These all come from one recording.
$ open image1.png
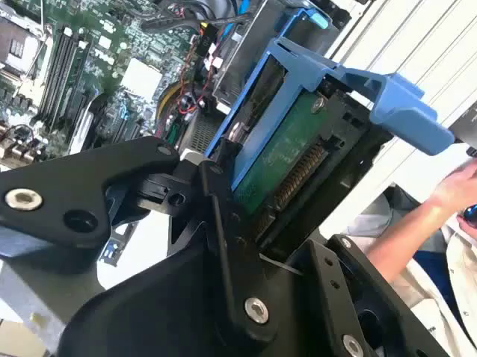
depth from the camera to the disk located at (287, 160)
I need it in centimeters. 10.6 centimetres
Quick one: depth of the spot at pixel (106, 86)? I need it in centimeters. 41.7 centimetres
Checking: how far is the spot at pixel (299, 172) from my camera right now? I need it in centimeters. 10.0 centimetres
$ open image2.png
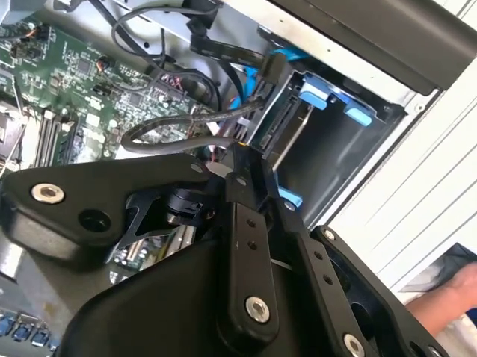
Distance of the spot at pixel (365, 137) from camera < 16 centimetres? no
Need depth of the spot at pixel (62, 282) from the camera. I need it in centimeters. 6.7 centimetres
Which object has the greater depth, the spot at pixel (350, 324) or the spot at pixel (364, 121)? the spot at pixel (364, 121)
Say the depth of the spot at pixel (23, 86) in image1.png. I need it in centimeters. 41.3 centimetres
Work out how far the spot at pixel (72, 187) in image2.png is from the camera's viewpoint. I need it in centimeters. 7.8 centimetres
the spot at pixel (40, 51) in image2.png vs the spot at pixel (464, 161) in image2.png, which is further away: the spot at pixel (464, 161) in image2.png
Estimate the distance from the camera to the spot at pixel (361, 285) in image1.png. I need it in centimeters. 10.4 centimetres
